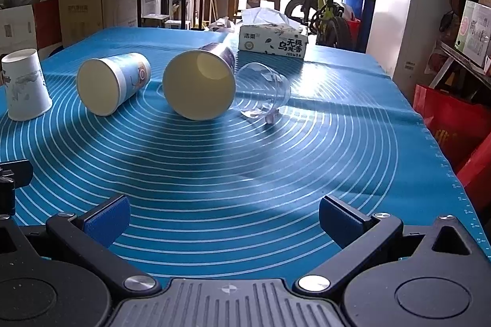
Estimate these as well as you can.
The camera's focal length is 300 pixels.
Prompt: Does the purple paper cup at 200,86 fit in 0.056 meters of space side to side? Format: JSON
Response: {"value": false}

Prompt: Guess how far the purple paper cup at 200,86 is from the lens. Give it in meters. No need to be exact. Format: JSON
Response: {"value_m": 0.33}

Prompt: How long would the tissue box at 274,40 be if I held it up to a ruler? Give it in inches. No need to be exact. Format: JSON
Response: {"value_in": 5}

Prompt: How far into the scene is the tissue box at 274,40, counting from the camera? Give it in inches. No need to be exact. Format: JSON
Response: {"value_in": 22}

